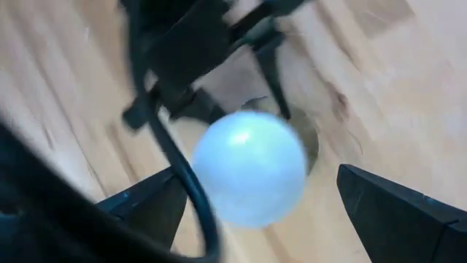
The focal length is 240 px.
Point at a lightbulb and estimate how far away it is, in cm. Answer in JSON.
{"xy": [250, 160], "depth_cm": 10.8}
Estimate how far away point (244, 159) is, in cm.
10.8
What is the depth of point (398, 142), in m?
0.23
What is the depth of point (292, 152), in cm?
11.2
